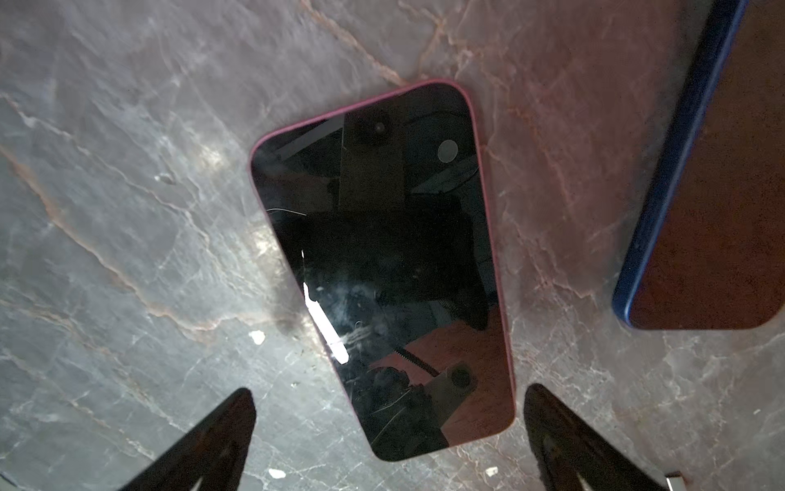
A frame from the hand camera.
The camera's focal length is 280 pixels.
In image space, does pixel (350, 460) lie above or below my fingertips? below
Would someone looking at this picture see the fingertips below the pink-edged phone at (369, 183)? yes
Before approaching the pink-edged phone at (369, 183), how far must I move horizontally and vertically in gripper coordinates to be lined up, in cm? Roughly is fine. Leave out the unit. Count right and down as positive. (-1, -6)
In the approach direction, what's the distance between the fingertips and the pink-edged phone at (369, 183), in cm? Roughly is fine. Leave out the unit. 3
